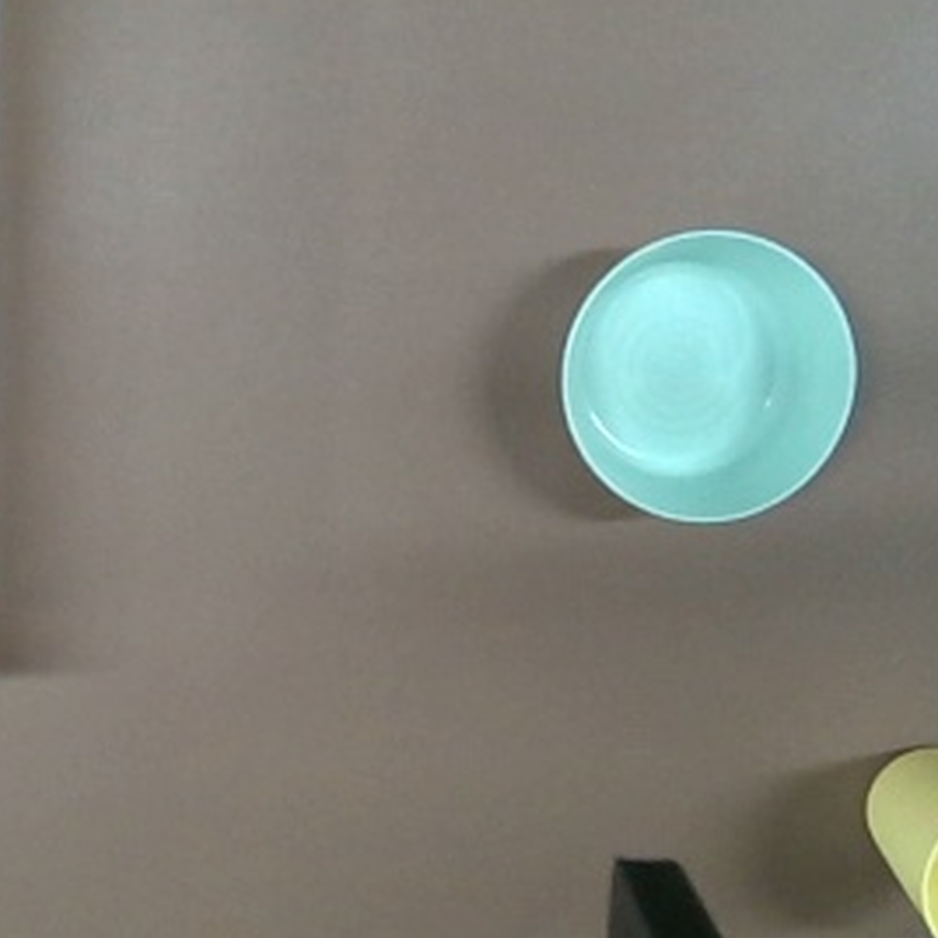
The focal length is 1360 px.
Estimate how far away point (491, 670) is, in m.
0.616
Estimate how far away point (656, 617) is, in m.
0.612
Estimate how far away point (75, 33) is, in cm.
58.2
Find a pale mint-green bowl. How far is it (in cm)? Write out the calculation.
Pixel: (712, 351)
Edges: (565, 376), (855, 376)
Apparent size = 855 − 565 = 290 px
True size ≈ 11.9 cm
Distance = focal length × true size / apparent size = 1360 × 11.9 / 290 = 55.8 cm
